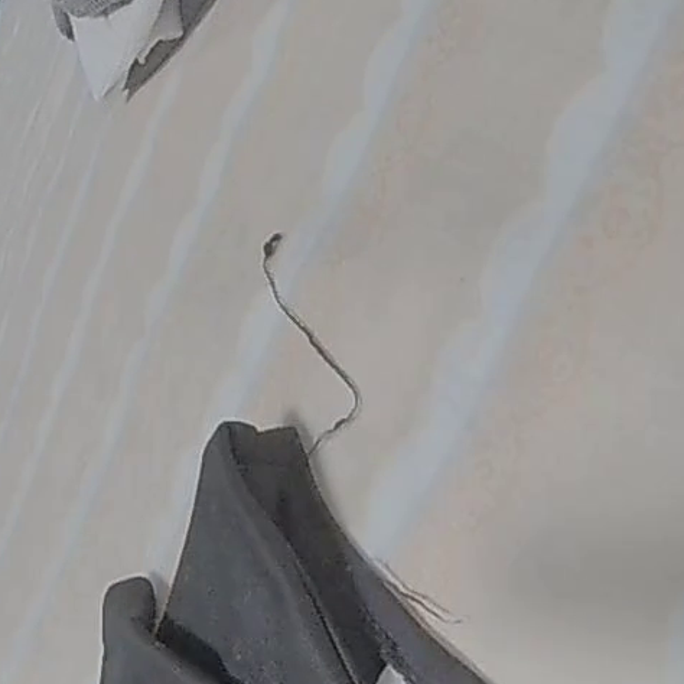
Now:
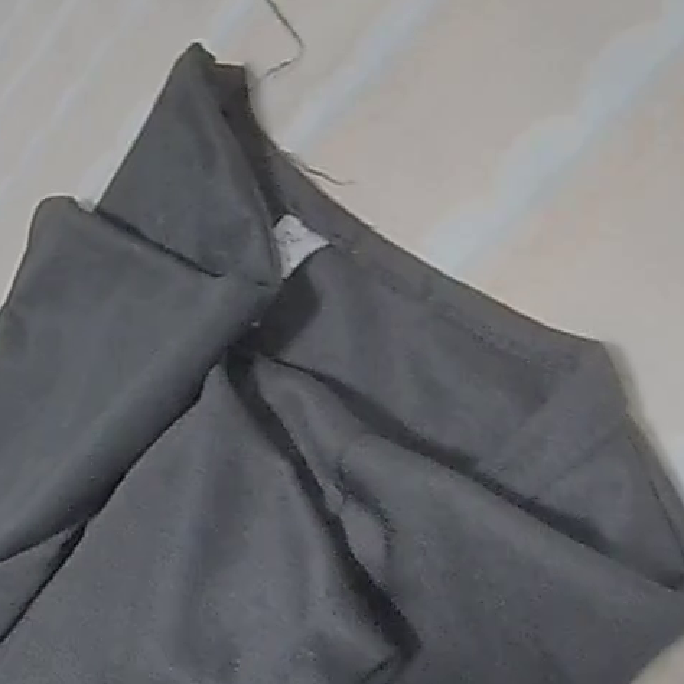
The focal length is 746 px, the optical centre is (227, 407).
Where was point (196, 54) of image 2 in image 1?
[227, 435]
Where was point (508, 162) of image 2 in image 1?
[679, 626]
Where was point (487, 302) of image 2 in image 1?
out of view
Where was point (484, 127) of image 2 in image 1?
[633, 562]
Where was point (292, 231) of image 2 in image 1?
out of view
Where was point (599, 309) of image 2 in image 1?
out of view
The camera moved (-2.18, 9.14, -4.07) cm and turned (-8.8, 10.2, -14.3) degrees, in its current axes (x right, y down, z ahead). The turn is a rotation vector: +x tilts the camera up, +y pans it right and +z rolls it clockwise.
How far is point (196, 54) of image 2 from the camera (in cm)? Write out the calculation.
Match in image 1: (227, 435)
Lens distortion: too large to triangulate
Depth: about 23.2 cm
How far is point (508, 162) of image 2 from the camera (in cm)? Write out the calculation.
Match in image 1: (679, 626)
Lens distortion: too large to triangulate
Depth: about 16.7 cm
